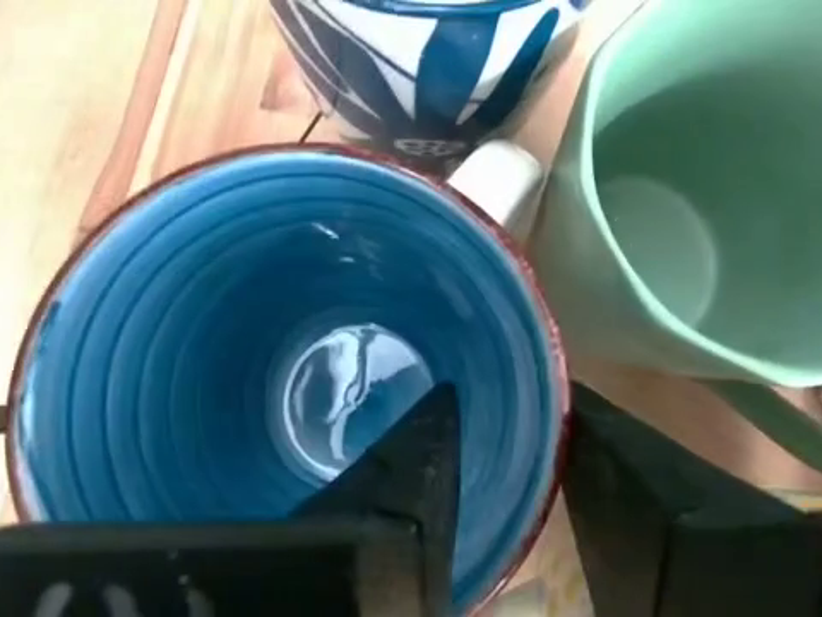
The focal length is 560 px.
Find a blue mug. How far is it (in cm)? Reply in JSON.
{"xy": [302, 283], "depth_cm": 13.3}
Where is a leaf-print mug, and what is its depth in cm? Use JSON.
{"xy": [423, 67], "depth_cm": 11.2}
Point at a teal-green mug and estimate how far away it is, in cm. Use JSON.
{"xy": [762, 254], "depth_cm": 17.1}
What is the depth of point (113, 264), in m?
0.092
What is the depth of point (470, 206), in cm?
9.4
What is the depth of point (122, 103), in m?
0.245
